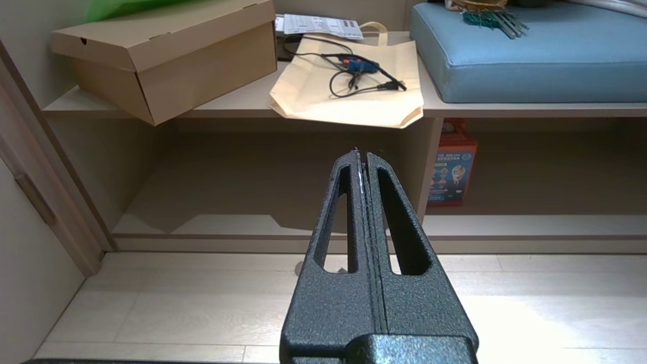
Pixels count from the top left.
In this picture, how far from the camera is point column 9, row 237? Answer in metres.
About 0.729 metres.

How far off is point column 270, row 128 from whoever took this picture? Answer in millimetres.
About 1279 millimetres.

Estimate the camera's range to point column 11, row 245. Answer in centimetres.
About 73.1 centimetres.

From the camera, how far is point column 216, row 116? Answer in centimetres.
About 72.7 centimetres.

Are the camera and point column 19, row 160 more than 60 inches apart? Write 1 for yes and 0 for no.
0

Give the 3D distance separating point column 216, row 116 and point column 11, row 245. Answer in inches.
About 18.9 inches.

